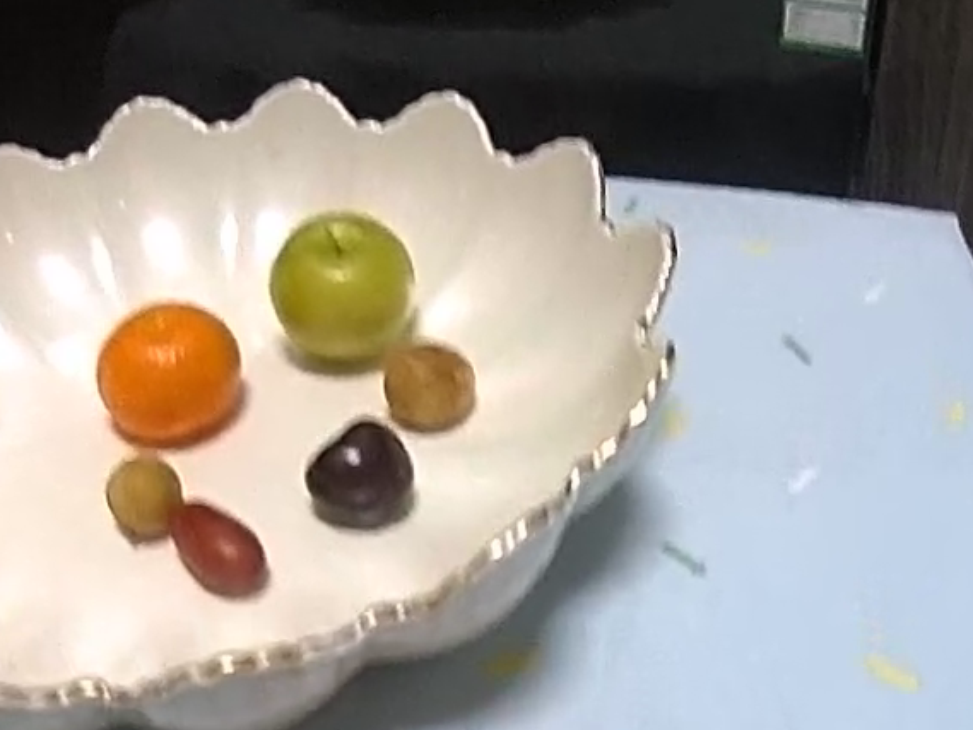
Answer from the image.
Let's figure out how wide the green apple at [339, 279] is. about 4.6 cm
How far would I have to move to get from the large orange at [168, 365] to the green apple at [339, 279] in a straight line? about 6.0 cm
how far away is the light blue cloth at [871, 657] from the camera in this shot about 25.7 cm
